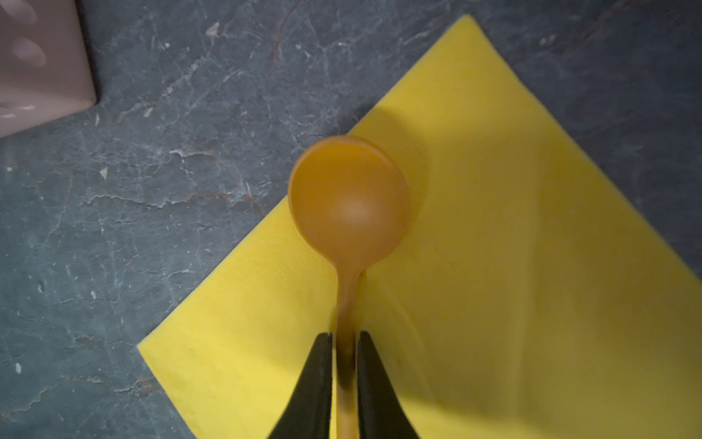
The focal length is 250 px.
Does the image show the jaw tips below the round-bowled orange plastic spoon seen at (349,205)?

yes

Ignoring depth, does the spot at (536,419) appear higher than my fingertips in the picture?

no

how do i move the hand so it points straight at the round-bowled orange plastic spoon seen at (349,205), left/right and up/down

right by 3mm, up by 53mm

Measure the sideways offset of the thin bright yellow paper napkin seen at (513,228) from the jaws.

right by 56mm

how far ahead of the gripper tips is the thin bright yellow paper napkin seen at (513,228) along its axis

7mm

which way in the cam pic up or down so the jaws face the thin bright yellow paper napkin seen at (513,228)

up

